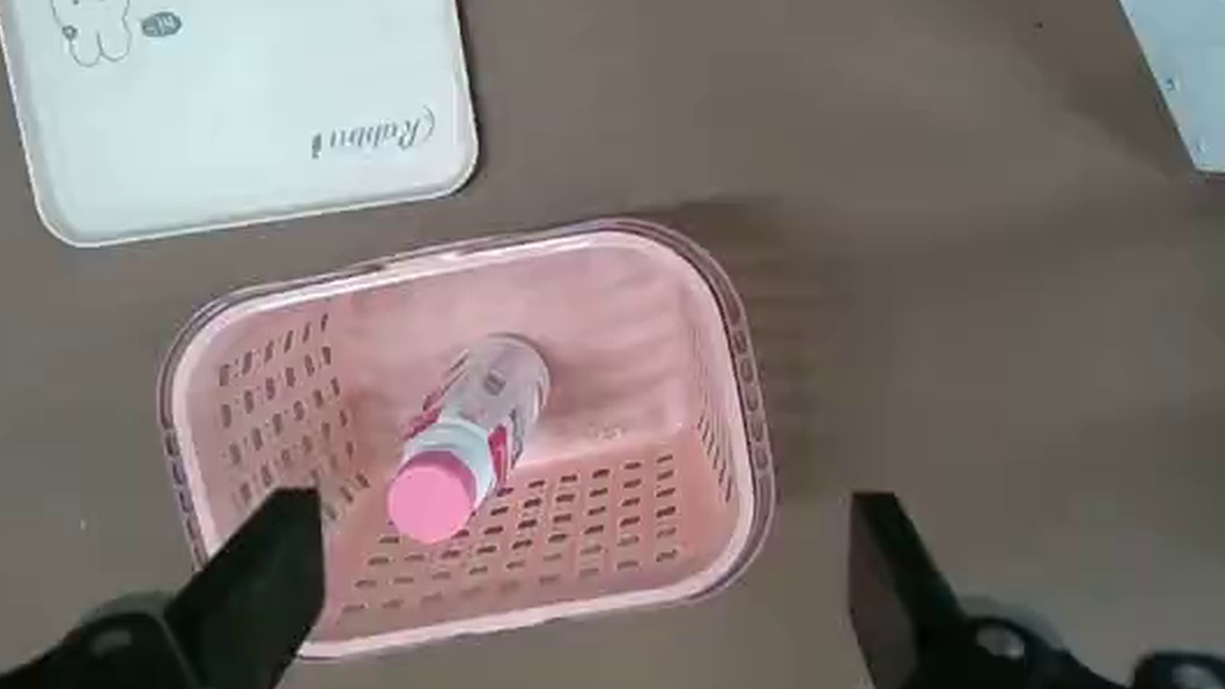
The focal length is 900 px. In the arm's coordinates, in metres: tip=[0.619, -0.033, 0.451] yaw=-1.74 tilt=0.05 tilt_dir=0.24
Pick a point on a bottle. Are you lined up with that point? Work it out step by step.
Bottle: at (463, 442)
Where the gripper would land: (651, 233)
Error right in the image ≈ -0.089 m
Error up in the image ≈ -0.086 m
Image right, in the arm's axes = (cos(yaw), sin(yaw)) = (cos(-1.74), sin(-1.74)) = (-0.168, -0.986)
Image up, in the arm's axes = (-sin(yaw), cos(yaw)) = (0.986, -0.168)
Move = error right × image right + error up × image up = -0.089 × (-0.168, -0.986) + (-0.086) × (0.986, -0.168) = (-0.070, 0.102) m
Goal = tip + move = (0.619, -0.033) + (-0.070, 0.102) = (0.549, 0.069) m
Length of the move = √((-0.070)² + 0.102²) = 0.124 m
Lined up (within 0.02 m)? 0.124 ≥ 0.02, so no
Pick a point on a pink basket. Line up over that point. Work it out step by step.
Pink basket: at (639, 502)
Where the gripper would land: (651, 233)
Error right in the image ≈ -0.006 m
Error up in the image ≈ -0.157 m
Image right, in the arm's axes = (cos(yaw), sin(yaw)) = (cos(-1.74), sin(-1.74)) = (-0.168, -0.986)
Image up, in the arm's axes = (-sin(yaw), cos(yaw)) = (0.986, -0.168)
Move = error right × image right + error up × image up = -0.006 × (-0.168, -0.986) + (-0.157) × (0.986, -0.168) = (-0.154, 0.032) m
Goal = tip + move = (0.619, -0.033) + (-0.154, 0.032) = (0.465, -0.001) m
Length of the move = √((-0.154)² + 0.032²) = 0.157 m
Lined up before moving (within 0.02 m)? 0.157 ≥ 0.02, so no
